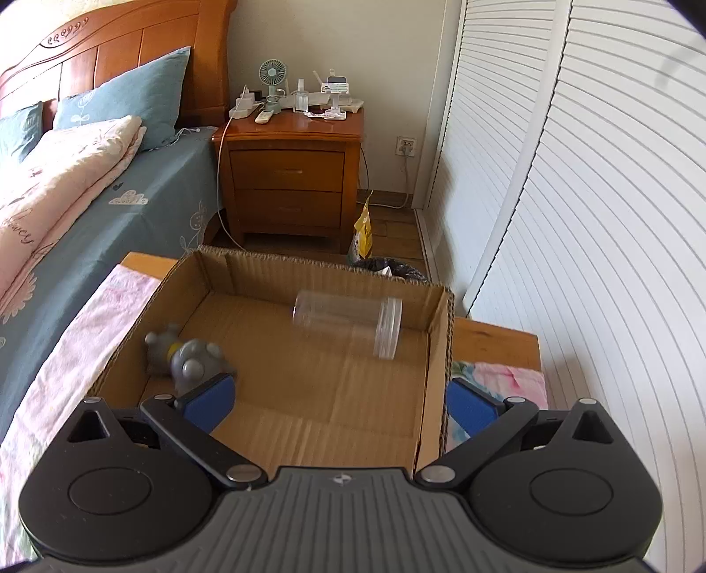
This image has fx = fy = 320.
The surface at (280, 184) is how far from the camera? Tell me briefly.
Depth: 103.2 cm.

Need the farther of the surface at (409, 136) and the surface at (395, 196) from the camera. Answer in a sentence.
The farther one is the surface at (395, 196).

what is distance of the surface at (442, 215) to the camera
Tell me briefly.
118.3 cm or so.

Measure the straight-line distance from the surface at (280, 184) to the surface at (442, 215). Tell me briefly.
Roughly 60.6 cm.

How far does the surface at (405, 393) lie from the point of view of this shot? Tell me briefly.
Somewhere near 27.2 cm.

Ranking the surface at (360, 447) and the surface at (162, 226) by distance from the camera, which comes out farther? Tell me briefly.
The surface at (162, 226), by depth.

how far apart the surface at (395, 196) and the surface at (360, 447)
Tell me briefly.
Around 139.5 cm, point to point.

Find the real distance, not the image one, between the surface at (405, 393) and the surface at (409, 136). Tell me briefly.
Around 127.5 cm.

